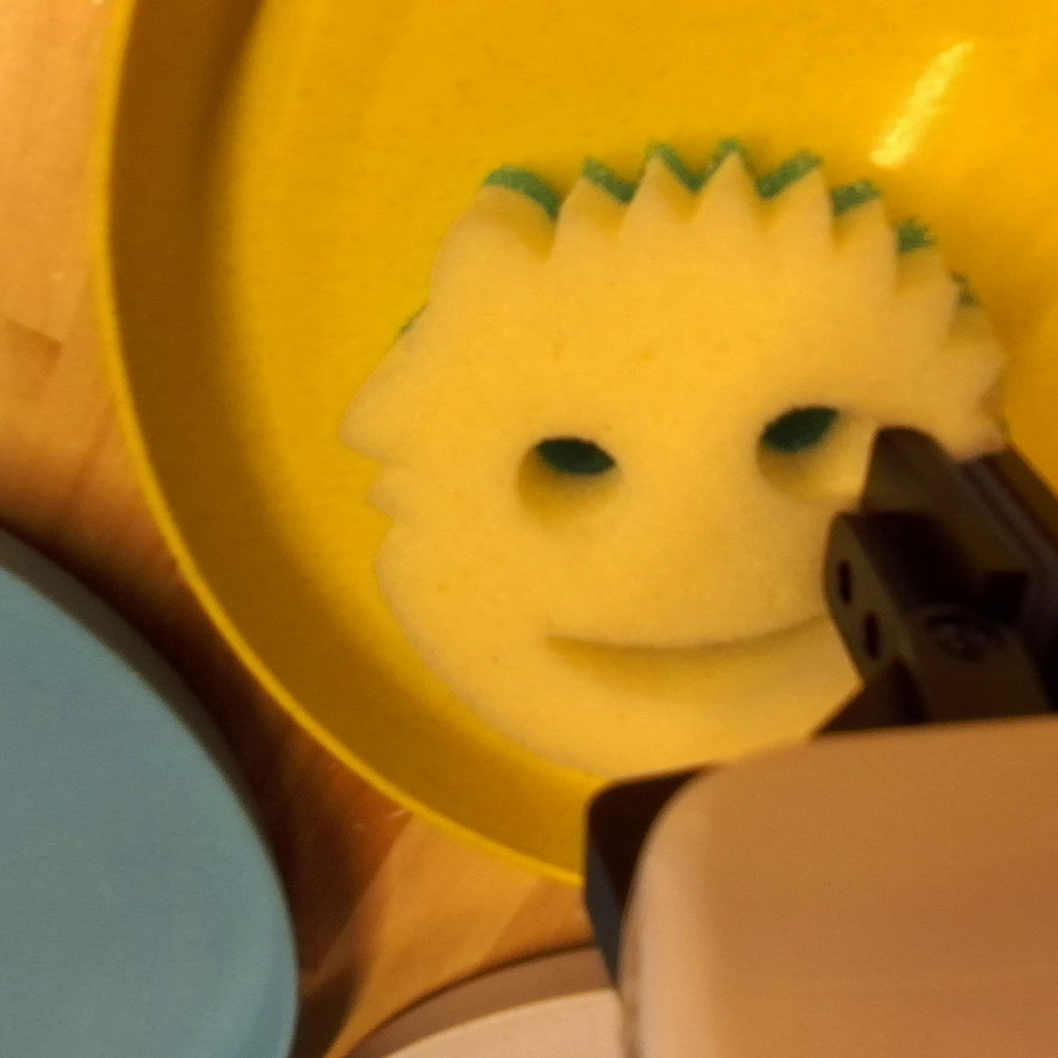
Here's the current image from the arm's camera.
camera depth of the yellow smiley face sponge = 15.3 centimeters
